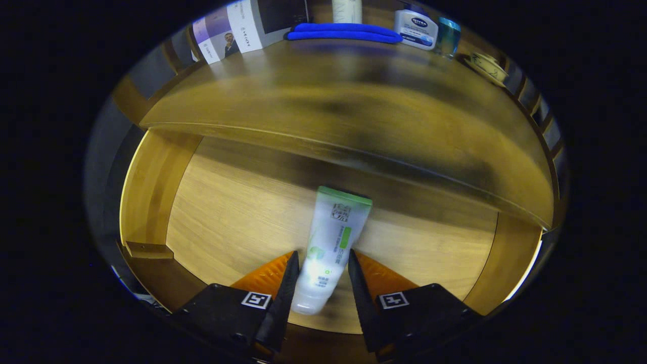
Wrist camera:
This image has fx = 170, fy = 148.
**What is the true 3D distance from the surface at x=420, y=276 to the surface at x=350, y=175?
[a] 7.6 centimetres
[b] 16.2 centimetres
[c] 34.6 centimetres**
b

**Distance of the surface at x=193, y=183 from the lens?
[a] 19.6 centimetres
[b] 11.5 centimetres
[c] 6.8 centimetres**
a

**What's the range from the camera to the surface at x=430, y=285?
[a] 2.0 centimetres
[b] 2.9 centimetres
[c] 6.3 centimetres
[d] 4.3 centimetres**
c

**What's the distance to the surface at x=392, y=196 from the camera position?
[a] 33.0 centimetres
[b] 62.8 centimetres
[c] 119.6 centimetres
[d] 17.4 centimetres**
d

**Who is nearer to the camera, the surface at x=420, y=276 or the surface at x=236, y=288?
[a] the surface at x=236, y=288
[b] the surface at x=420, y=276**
a

